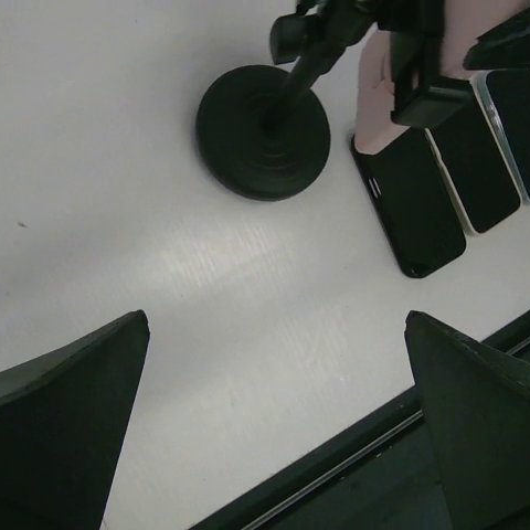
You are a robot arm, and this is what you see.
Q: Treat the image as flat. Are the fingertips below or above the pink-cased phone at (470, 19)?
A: In the image, the fingertips are below the pink-cased phone at (470, 19).
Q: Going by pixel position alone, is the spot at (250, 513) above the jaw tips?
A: No.
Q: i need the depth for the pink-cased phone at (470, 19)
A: Its depth is about 165 millimeters.
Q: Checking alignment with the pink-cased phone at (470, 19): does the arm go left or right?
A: I'd say right.
